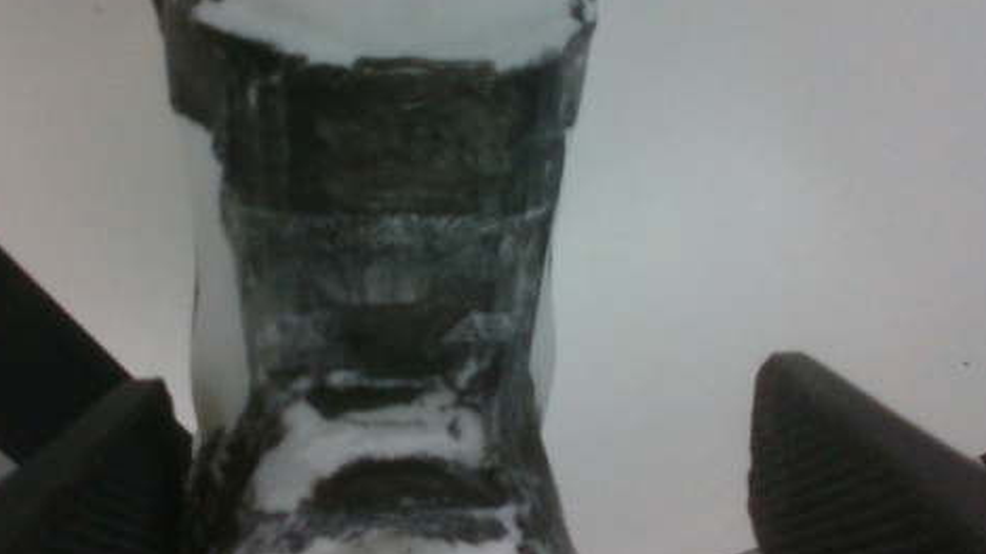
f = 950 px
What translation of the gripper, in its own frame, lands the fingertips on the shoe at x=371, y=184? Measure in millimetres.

Left 11 mm, up 42 mm and back 17 mm

